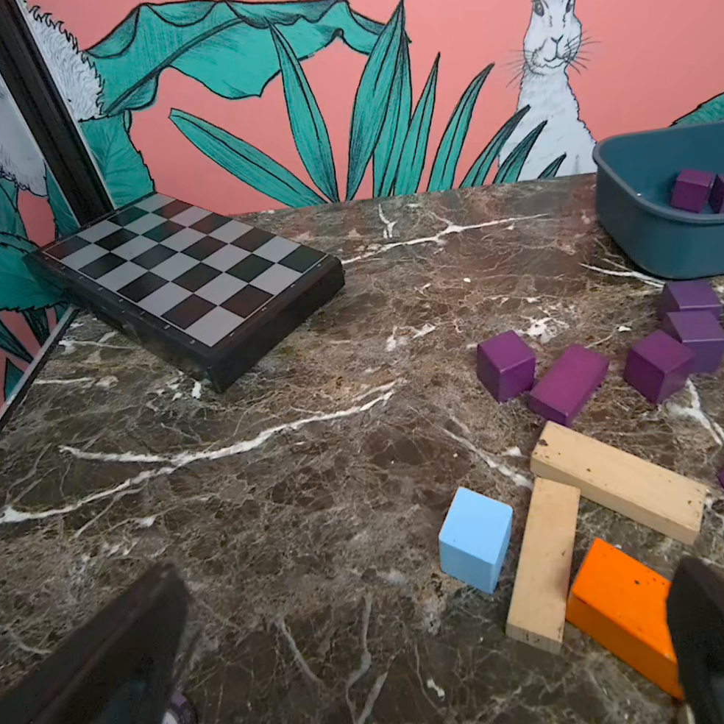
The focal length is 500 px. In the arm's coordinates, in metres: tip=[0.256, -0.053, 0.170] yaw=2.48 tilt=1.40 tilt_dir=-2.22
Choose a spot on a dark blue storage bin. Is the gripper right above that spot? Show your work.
Dark blue storage bin: pixel (722, 246)
Where the gripper would land: below the picture
Offset right in the picture ≈ 0.233 m
Offset up in the picture ≈ 0.297 m
Picture right, in the arm's axes = (cos(yaw), sin(yaw)) = (cos(2.48), sin(2.48)) = (-0.789, 0.614)
Picture up, in the arm's axes = (-sin(yaw), cos(yaw)) = (-0.614, -0.789)
Move = offset right * picture right + offset up * picture up = 0.233 * (-0.789, 0.614) + 0.297 * (-0.614, -0.789) = (-0.366, -0.091) m
Goal = tip + move = (0.256, -0.053) + (-0.366, -0.091) = (-0.110, -0.144) m
Length of the move = sqrt((-0.366)^2 + (-0.091)^2) = 0.377 m
Lined up (within 0.02 m)? 0.377 >= 0.02, so no
